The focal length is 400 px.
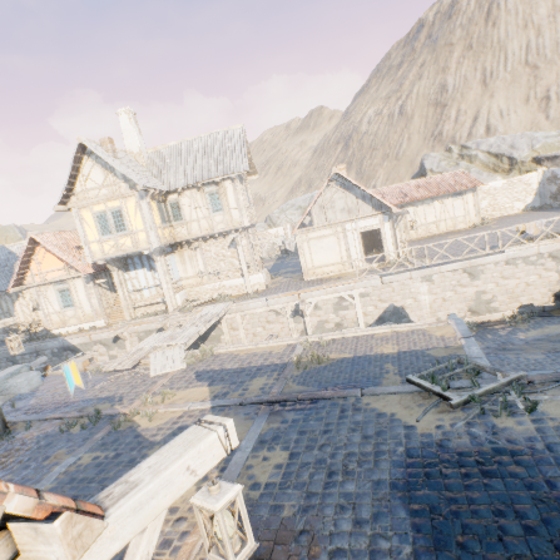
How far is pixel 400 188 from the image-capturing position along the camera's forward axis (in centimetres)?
3404

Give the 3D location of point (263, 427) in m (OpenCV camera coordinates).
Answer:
(-0.35, 3.09, 8.23)

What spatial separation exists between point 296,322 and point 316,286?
2.22m

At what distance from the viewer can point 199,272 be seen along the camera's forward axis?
25.2 m

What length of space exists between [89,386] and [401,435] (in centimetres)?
1076

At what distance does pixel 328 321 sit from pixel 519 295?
31.2 feet

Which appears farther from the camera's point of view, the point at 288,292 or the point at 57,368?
the point at 288,292

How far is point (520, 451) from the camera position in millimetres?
5992

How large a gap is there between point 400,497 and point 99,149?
68.8 ft

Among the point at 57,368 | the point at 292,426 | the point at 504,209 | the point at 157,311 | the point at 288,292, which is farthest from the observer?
the point at 504,209

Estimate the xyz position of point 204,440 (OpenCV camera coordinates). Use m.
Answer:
(-0.48, 1.01, 2.48)

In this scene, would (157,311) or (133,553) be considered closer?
(133,553)

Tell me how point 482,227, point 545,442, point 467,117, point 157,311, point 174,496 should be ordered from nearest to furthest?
1. point 174,496
2. point 545,442
3. point 157,311
4. point 482,227
5. point 467,117

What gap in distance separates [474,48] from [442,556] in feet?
280

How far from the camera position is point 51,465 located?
8.51 m

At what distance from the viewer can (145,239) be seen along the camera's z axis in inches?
840

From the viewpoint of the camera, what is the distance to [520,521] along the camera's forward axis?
4798mm

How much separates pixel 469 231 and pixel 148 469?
32.0 metres

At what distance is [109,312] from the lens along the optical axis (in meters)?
25.1

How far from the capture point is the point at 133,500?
2045mm

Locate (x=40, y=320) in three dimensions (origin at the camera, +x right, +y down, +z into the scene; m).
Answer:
(-15.70, 2.65, 25.74)

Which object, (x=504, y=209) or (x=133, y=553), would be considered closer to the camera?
(x=133, y=553)

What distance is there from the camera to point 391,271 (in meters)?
20.7
